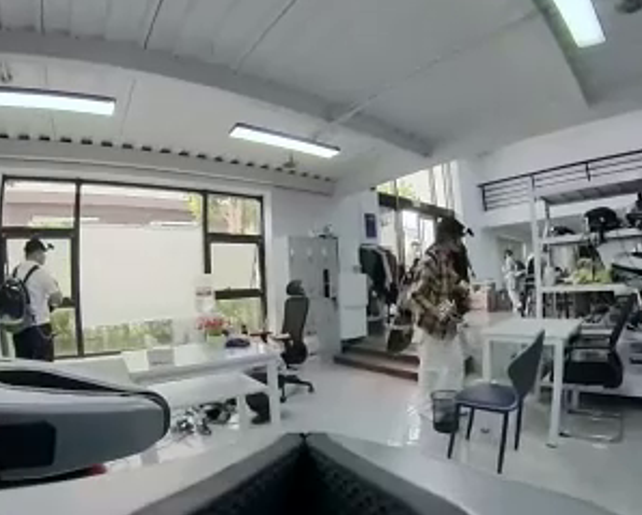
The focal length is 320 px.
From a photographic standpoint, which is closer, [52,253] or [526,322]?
[526,322]

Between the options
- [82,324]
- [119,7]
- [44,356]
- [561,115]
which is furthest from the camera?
[82,324]

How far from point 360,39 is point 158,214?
10.922ft

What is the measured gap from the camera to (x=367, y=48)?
7.376 ft

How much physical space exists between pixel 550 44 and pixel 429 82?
3.577ft

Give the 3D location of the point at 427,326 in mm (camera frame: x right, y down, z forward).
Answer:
(817, 521, 2388)

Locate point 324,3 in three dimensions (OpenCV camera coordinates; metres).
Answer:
(0.031, -1.617, 1.791)

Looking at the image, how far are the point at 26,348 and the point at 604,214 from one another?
503.3 centimetres

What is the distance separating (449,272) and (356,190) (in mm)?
2991

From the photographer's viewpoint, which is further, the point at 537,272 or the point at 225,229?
the point at 225,229

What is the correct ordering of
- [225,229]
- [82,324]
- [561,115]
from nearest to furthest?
[561,115] → [82,324] → [225,229]

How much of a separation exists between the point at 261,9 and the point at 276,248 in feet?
10.416

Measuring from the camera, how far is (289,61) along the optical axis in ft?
7.796

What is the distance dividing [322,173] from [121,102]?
10.297 ft

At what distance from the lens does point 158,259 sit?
4050 mm

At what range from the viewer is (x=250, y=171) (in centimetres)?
457.7

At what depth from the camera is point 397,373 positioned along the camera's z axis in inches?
147.41

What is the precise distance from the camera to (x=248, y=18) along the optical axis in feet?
6.141

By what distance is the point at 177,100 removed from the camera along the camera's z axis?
9.009ft

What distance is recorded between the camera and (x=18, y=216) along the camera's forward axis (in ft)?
9.812

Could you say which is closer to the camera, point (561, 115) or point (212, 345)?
point (212, 345)

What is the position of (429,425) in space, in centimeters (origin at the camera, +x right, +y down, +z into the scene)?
(86.8, 131.7, 231.3)

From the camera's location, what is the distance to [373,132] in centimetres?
341.0
